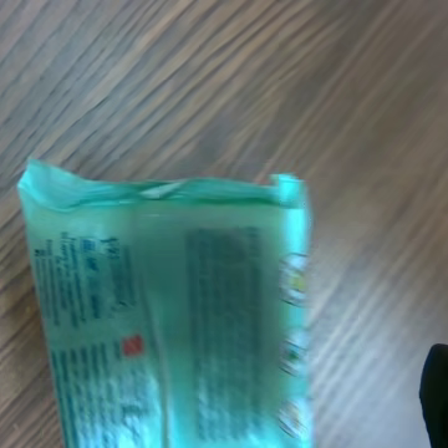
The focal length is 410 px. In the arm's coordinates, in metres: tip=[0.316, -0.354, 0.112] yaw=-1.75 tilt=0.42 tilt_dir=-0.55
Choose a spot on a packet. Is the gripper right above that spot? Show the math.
Packet: at (169, 259)
Spot straight below the gripper: (193, 359)
Error right in the image ≈ -0.006 m
Error up in the image ≈ 0.025 m
Image right, in the arm's axes = (cos(yaw), sin(yaw)) = (cos(-1.75), sin(-1.75)) = (-0.178, -0.984)
Image up, in the arm's axes = (-sin(yaw), cos(yaw)) = (0.984, -0.178)
Move = error right × image right + error up × image up = -0.006 × (-0.178, -0.984) + 0.025 × (0.984, -0.178) = (0.026, 0.001) m
Target = tip + move = (0.316, -0.354) + (0.026, 0.001) = (0.342, -0.353) m
Distance to move = √(0.026² + 0.001²) = 0.026 m
Lined up (within 0.02 m)? 0.026 ≥ 0.02, so no
